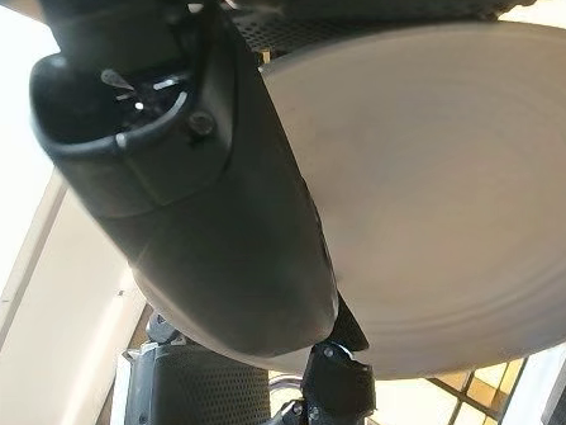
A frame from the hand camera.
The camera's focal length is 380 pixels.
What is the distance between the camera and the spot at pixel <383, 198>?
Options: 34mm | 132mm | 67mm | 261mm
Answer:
132mm
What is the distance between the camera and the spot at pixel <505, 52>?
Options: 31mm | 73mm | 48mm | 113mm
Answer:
73mm
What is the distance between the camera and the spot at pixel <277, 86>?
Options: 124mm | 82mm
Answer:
82mm
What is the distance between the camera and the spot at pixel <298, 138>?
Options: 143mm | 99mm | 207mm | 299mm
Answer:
99mm
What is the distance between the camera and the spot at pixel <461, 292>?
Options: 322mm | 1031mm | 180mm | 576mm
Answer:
180mm
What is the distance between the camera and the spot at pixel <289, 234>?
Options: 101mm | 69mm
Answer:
69mm
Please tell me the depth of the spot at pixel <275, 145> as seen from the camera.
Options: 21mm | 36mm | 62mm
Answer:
62mm
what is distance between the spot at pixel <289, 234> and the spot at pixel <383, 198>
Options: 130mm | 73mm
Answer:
73mm
